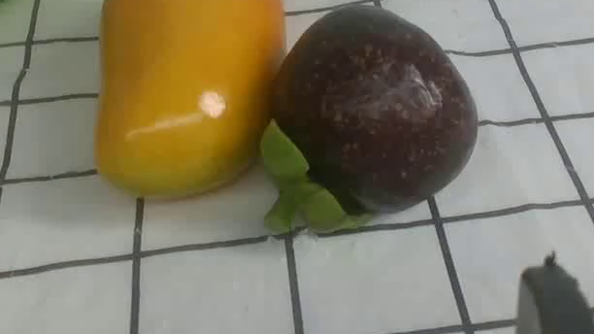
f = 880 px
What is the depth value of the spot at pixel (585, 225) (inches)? About 10.9in
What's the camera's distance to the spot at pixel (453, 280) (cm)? About 26.7cm
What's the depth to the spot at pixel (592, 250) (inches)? About 10.7in
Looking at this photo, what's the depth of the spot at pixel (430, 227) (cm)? About 28.1cm
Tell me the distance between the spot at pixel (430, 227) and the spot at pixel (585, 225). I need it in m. About 0.048m
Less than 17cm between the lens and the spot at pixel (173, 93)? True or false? False
